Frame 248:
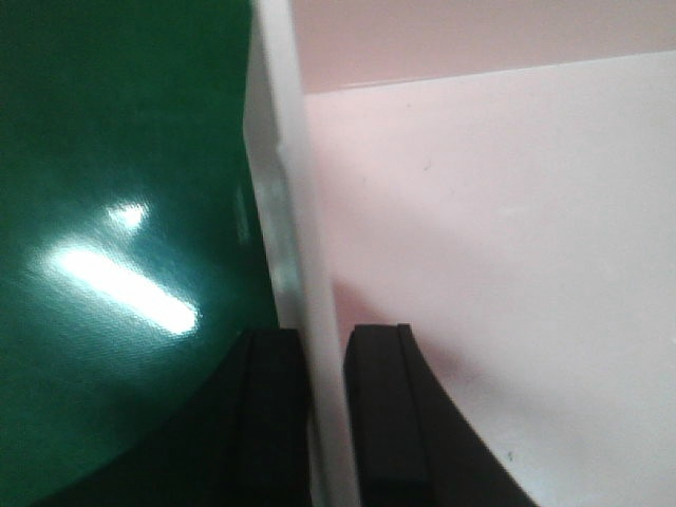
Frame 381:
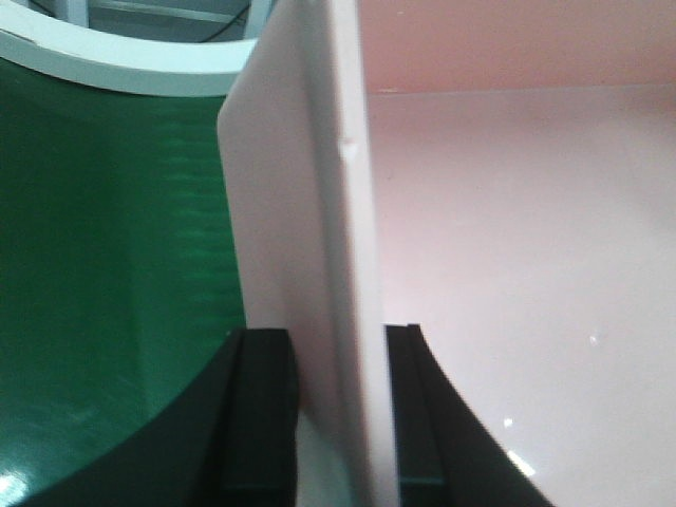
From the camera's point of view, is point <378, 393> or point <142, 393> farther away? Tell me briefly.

Point <142, 393>, it's more distant.

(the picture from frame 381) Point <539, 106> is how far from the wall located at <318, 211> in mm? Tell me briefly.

Straight line: 209 mm.

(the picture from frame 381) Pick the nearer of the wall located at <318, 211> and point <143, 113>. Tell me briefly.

The wall located at <318, 211> is closer to the camera.

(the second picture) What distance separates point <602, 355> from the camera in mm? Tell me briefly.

I'd say 242 mm.

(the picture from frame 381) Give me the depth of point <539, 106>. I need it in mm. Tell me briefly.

It's 269 mm away.

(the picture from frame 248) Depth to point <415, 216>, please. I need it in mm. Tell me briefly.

199 mm, roughly.

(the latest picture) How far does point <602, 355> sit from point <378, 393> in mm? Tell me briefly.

~203 mm

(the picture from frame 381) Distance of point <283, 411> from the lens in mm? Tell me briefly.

It's 88 mm away.

